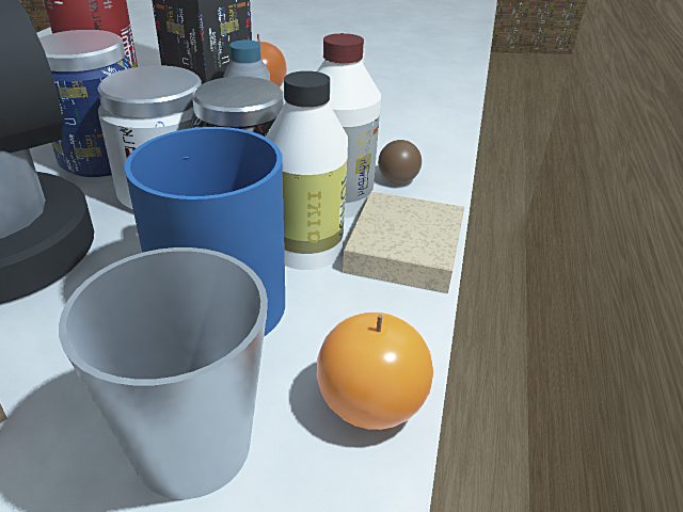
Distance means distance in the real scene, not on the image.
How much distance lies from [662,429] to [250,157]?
58.2 centimetres

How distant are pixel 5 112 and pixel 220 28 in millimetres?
296

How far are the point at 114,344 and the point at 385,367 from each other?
132mm

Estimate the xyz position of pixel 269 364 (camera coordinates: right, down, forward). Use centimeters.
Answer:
(-4.4, 6.6, 35.0)

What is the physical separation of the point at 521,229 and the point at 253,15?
142.8cm

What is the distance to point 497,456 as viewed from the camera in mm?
1354

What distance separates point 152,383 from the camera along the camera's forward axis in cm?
20.9

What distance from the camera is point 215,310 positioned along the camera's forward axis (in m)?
0.289

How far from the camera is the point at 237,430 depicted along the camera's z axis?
10.26 inches

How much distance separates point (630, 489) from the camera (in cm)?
73.0

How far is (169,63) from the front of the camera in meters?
0.617

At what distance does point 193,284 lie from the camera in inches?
11.17

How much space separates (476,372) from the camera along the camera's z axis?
5.111 ft

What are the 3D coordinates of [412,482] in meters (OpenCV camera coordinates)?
(0.036, 0.114, 0.291)

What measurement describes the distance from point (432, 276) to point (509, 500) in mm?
1048

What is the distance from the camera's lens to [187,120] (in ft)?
1.436

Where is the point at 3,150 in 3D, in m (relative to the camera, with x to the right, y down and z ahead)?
(-0.219, -0.068, 0.363)

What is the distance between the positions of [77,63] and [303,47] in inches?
17.77
